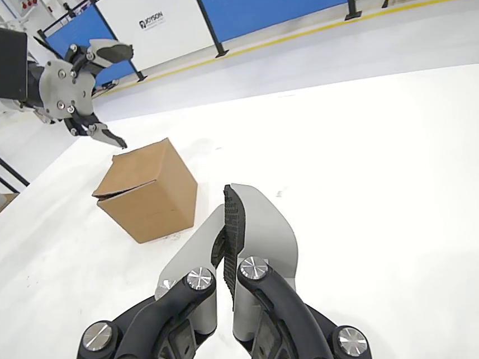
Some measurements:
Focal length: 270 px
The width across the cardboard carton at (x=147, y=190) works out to 5in.
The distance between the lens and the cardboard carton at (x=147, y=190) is 11in.
